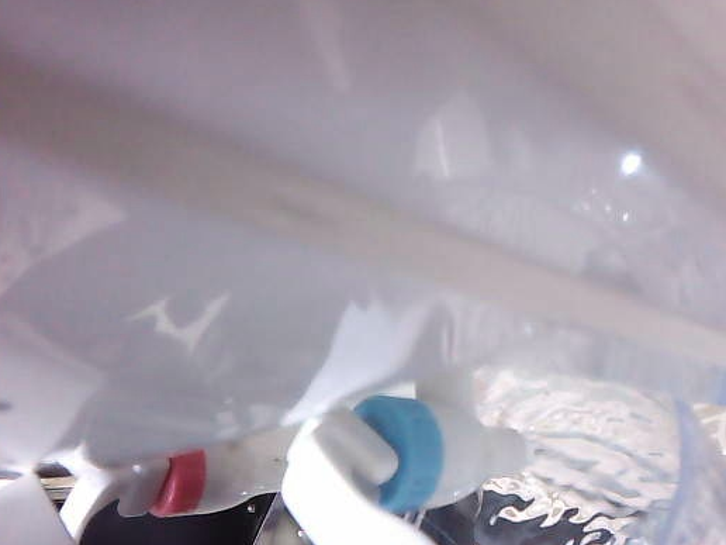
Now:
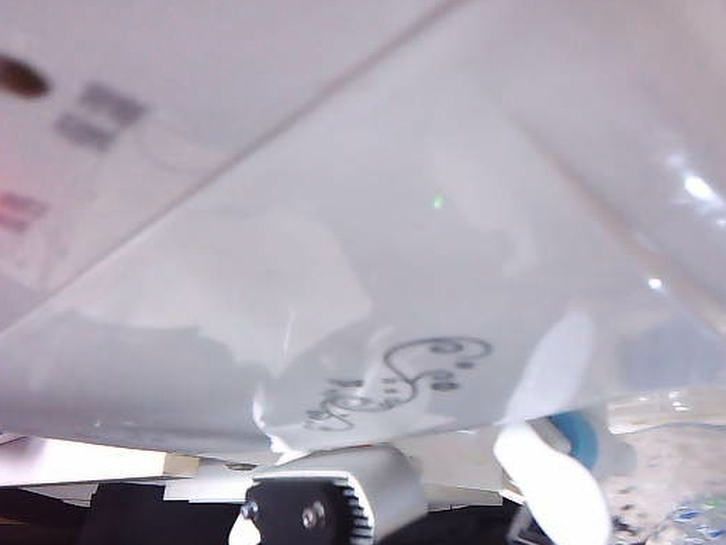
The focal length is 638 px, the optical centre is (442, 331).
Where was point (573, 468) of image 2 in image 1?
[354, 508]
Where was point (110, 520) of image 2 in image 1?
hidden
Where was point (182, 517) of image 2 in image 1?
hidden
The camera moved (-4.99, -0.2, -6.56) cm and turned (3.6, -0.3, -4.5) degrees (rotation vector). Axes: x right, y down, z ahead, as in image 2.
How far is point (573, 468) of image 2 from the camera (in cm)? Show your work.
In image 1: (354, 508)
Lens distortion: small
With the camera's turn undone = (354, 508) rotated by (-3.6, 0.3, 4.5) degrees = (340, 544)
Parallax in x = 340 − 573 = -233 px
Pixels from centre = 340 − 442 = -102 px
Depth = (focal length × move right − pixels from centre × move ahead) ÷ parallax = (638 × (-4.99) − (-102) × (-6.56)) ÷ (-233) = (-3183.62 − 669.12) ÷ (-233) = -3852.74 ÷ (-233) = 16.5 cm
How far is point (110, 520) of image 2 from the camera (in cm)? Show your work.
In image 1: hidden, so can't triangulate
Depth by eye ≈ 115.5 cm
